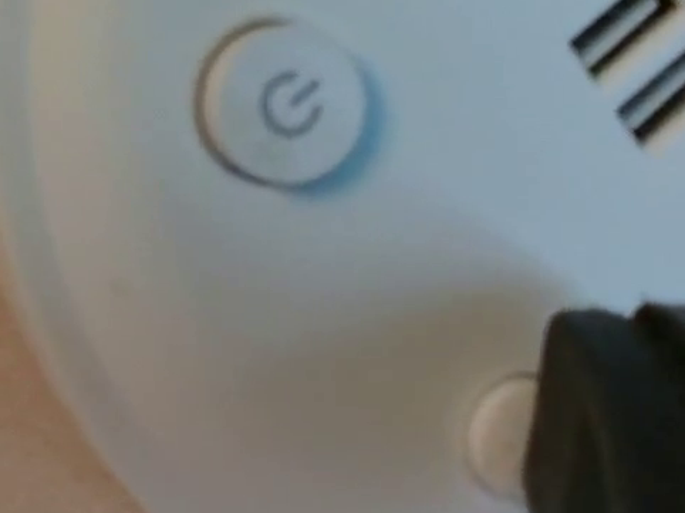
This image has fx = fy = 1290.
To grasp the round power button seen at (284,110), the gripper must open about 1.6 centimeters.
